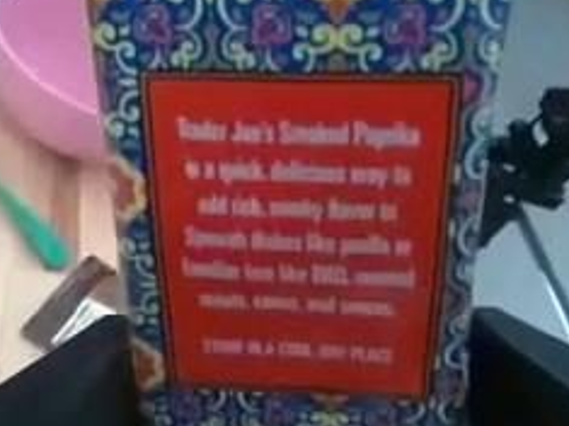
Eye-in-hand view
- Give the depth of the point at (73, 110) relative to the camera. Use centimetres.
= 47.2
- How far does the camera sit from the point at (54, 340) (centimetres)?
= 42.7
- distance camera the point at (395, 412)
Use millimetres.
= 87
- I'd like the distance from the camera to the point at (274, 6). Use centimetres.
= 6.9
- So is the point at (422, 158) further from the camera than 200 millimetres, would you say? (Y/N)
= N
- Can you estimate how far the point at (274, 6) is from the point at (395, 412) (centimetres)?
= 4.6
